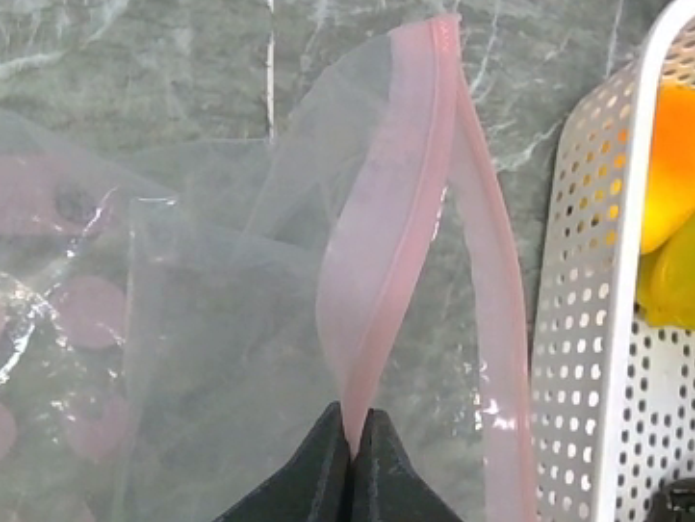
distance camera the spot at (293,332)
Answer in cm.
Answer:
~33 centimeters
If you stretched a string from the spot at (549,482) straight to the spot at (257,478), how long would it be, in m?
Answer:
~0.13 meters
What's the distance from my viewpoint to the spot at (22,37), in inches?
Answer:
~12 inches
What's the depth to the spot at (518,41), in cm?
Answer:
~40 centimeters
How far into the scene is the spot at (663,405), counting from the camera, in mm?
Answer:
~408 millimeters
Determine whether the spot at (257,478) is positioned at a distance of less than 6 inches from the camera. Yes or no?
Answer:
No
